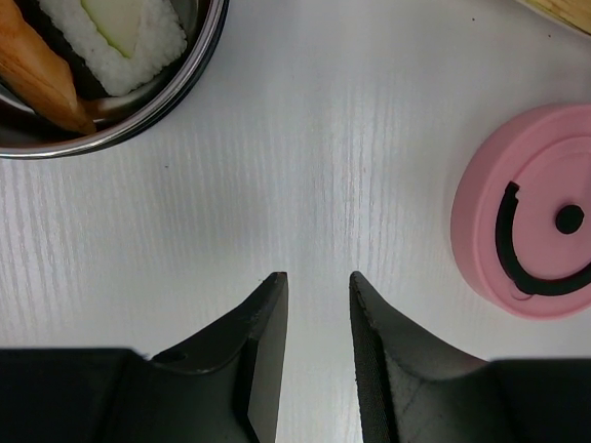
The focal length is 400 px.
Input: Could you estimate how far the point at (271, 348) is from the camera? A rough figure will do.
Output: The point at (271, 348) lies at roughly 10 cm from the camera.
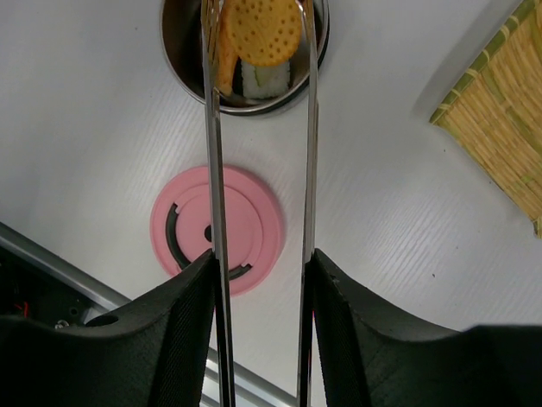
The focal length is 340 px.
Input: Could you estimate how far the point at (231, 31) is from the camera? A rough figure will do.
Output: The point at (231, 31) lies at roughly 24 cm from the camera.
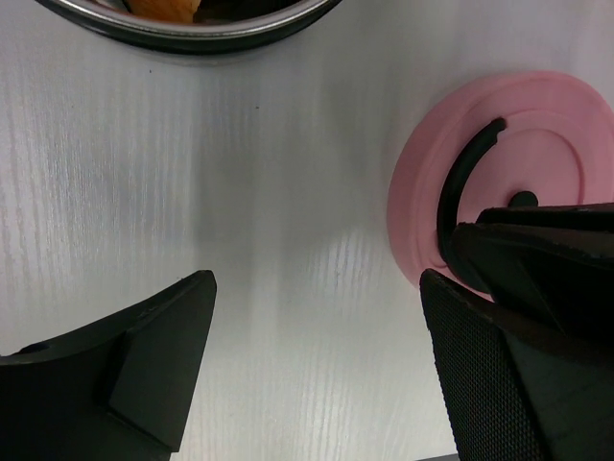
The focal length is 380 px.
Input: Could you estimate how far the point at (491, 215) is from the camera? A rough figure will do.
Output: The point at (491, 215) lies at roughly 16 cm from the camera.
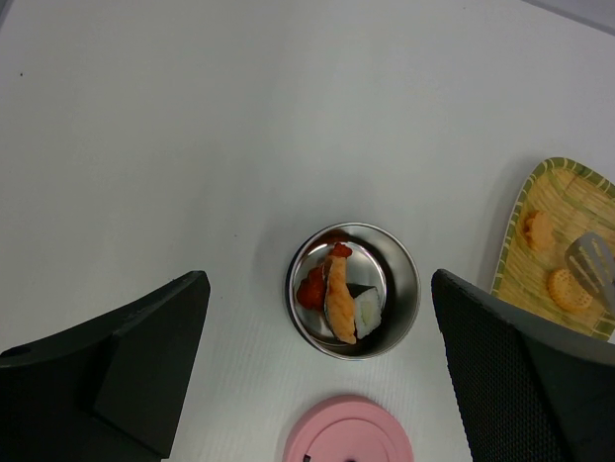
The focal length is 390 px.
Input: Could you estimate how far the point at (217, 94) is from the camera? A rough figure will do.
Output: The point at (217, 94) lies at roughly 40 cm from the camera.
